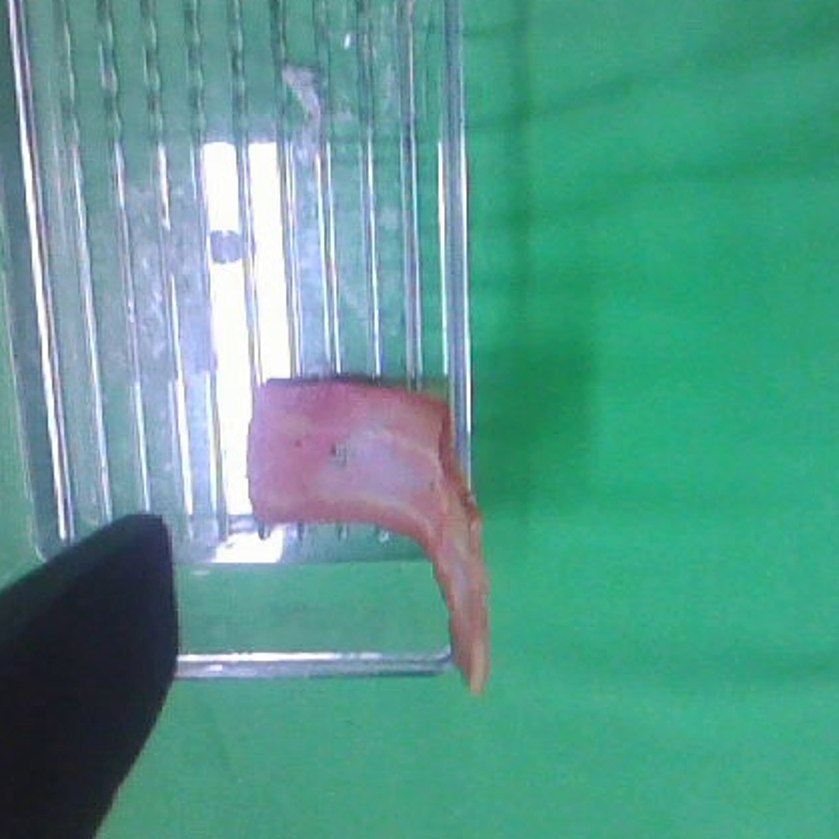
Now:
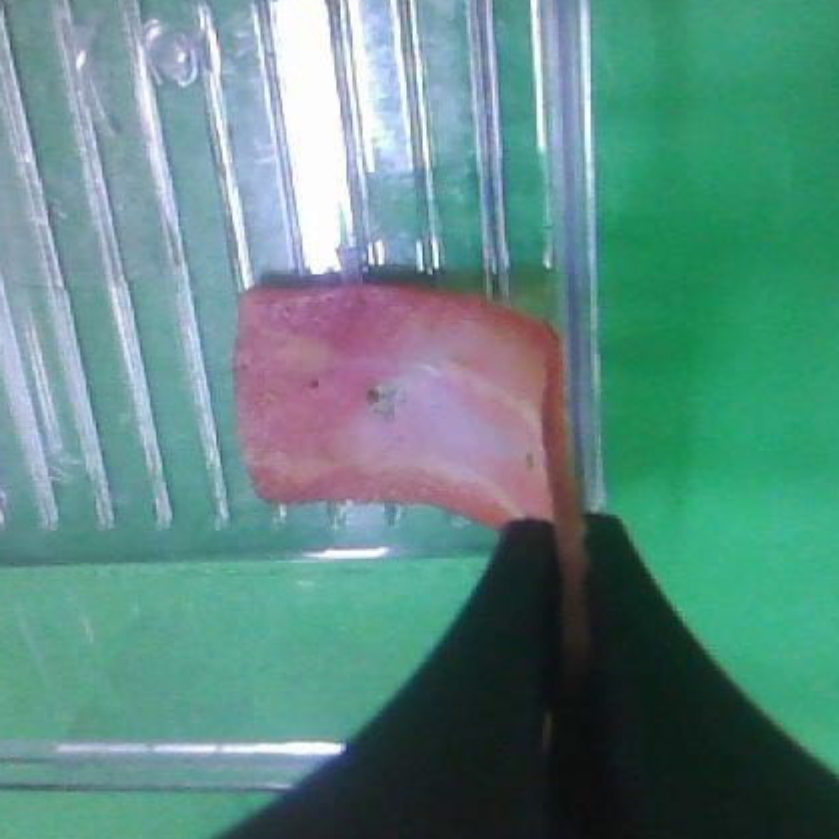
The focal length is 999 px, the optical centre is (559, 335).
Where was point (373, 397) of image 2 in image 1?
[334, 452]
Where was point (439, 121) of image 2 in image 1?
[384, 288]
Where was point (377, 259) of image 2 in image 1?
[342, 368]
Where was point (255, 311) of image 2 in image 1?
[264, 399]
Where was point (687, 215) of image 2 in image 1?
[529, 345]
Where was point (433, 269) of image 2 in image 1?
[376, 374]
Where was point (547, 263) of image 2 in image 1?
[445, 371]
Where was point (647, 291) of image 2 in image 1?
[506, 390]
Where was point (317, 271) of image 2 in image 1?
[304, 374]
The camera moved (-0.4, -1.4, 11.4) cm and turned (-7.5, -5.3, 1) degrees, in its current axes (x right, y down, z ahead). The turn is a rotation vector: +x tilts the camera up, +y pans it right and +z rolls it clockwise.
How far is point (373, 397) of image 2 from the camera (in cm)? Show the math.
In image 1: (334, 452)
Lens distortion: small
Without the rotation = (334, 452) rotated by (7.5, 5.3, -1) degrees = (432, 323)
Shift in y = 323 - 397 = -74 px
Pixels from centre = 323 - 335 = -12 px
Depth = (focal length * move down - pixels from centre * move ahead) / shift = (999 * (-1.4) - (-12) * 11.4) / (-74) = (-1398.6 - (-136.8)) / (-74) = -1261.8 / (-74) = 17.1 cm
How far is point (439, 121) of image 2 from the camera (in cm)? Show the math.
In image 1: (384, 288)
Lens distortion: small
Without the rotation = (384, 288) rotated by (7.5, 5.3, -1) degrees = (474, 159)
Shift in y = 159 - 121 = 38 px
Pixels from centre = 159 - 335 = -176 px
Depth = (focal length * move down - pixels from centre * move ahead) / shift = (999 * (-1.4) - (-176) * 11.4) / 38 = (-1398.6 - (-2006.4)) / 38 = 607.8 / 38 = 16.0 cm
